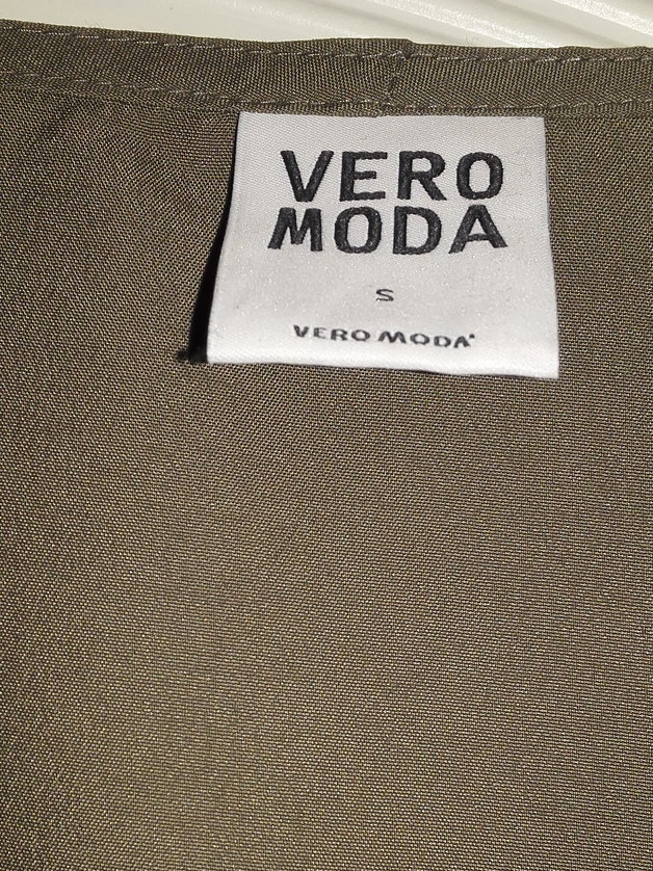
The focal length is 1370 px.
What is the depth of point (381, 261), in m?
0.175
